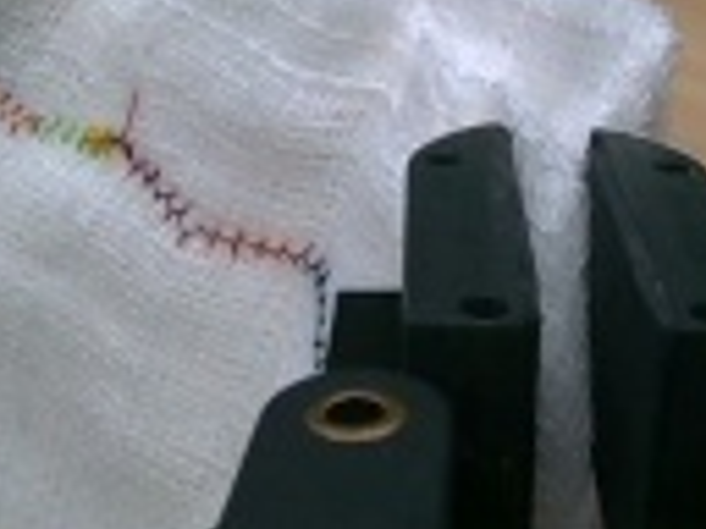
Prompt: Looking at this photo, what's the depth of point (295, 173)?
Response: About 12.7cm.

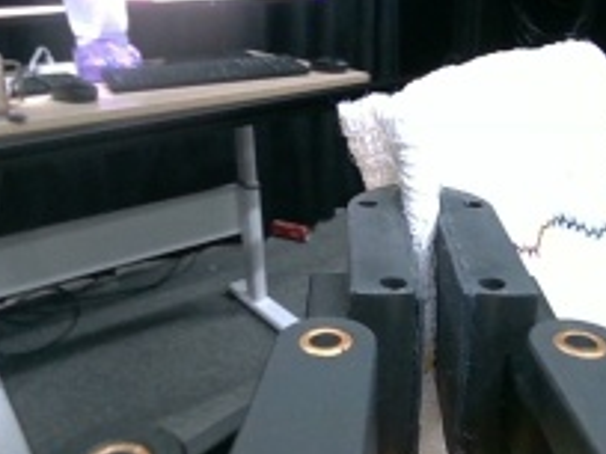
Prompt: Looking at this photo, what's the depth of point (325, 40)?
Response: About 232.1cm.

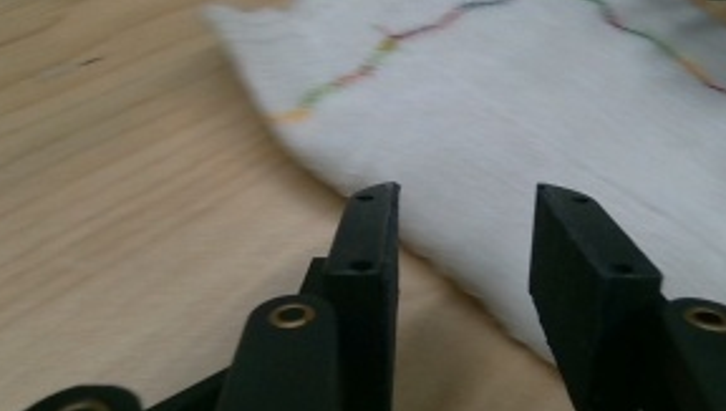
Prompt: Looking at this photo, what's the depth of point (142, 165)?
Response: About 14.4cm.

